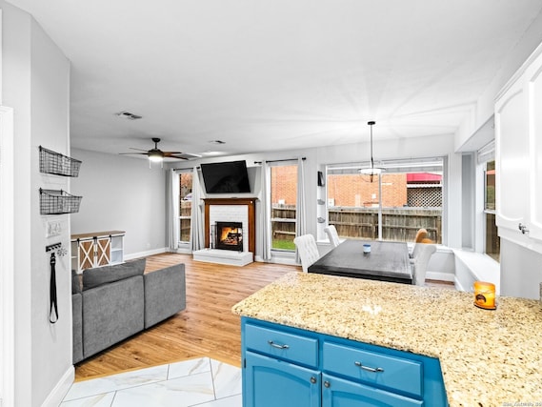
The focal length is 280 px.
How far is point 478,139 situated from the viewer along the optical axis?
3.55m

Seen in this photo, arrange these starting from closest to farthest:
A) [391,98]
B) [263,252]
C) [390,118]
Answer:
[391,98] → [390,118] → [263,252]

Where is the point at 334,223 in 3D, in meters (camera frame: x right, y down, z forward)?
(1.40, 0.44, 6.05)

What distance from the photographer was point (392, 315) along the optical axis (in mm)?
1322

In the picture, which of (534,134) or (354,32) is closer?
(534,134)

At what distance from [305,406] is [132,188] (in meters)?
6.92

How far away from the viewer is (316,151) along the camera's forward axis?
19.5ft

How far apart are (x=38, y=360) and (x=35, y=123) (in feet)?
4.89

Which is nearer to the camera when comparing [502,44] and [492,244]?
[502,44]

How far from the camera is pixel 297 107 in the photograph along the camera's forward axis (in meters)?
3.38

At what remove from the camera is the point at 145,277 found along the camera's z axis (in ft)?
10.3

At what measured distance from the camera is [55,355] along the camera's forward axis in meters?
2.03

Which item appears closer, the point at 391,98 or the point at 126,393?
the point at 126,393

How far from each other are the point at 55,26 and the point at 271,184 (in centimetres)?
508

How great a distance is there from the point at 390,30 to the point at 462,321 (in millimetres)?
1787

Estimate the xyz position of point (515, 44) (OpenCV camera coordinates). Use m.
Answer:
(1.78, -1.15, 1.97)

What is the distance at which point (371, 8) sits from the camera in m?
1.62

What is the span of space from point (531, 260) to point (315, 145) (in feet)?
14.2

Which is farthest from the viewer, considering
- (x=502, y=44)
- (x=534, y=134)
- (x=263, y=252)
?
(x=263, y=252)

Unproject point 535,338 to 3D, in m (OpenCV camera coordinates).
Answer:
(1.07, 0.54, 1.09)

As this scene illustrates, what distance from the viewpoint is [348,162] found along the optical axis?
5.65m

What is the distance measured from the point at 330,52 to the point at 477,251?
414 centimetres

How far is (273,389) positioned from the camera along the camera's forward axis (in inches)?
54.3
